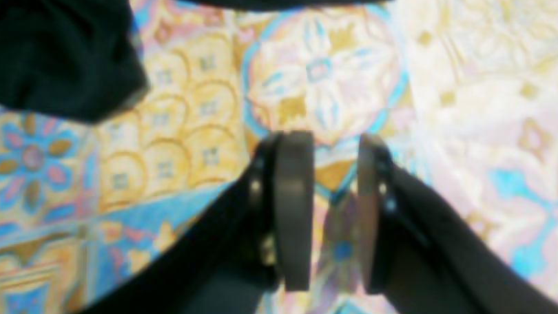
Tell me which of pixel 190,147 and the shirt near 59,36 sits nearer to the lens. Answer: Pixel 190,147.
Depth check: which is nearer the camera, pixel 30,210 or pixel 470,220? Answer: Pixel 470,220, I think.
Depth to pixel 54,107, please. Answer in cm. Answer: Its depth is about 23.8 centimetres.
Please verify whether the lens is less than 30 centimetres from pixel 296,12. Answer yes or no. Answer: yes
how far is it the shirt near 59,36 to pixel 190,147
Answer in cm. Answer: The distance is about 11.4 centimetres.
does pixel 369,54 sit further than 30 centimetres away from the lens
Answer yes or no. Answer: no
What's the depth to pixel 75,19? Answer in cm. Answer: 24.7 centimetres, roughly.
